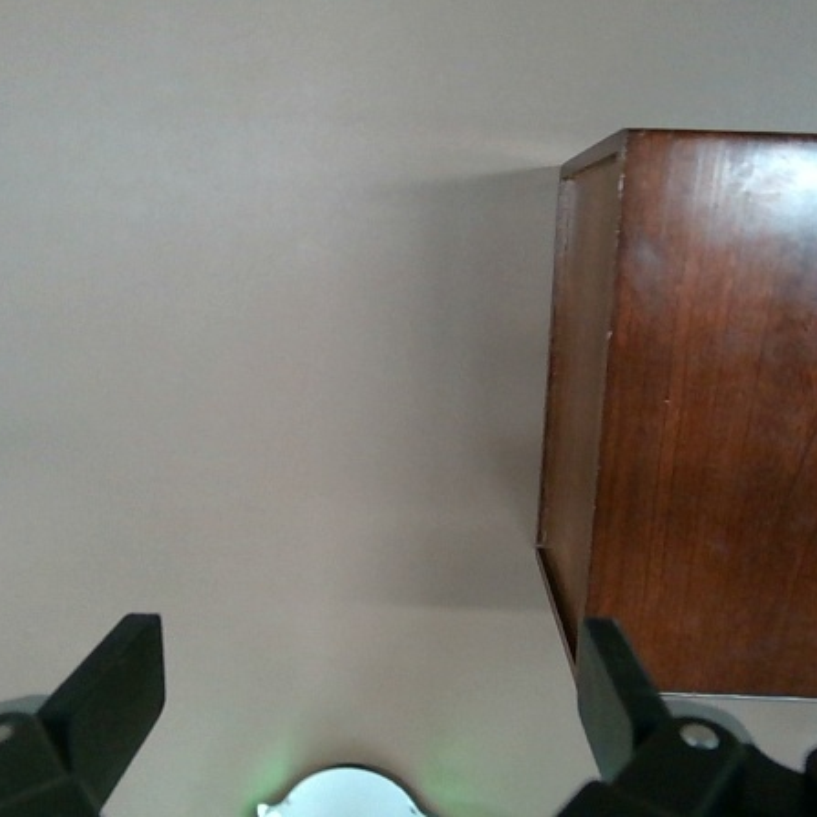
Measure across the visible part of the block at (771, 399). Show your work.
Actual size ≈ 34.0 cm
Opposite edges: (762, 694), (780, 135)
Size in the image = √((780 − 762)² + (694 − 135)²) = 559 px
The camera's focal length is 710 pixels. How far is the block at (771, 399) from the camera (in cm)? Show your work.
Depth = focal length × actual size / size in the image = 710 × 34.0 / 559 = 43.2 cm
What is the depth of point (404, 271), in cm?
61.1
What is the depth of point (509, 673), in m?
0.684
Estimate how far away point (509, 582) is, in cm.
66.5
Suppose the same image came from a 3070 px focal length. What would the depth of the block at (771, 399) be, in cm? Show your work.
Depth = focal length × actual size / size in the image = 3070 × 34.0 / 559 = 186.7 cm
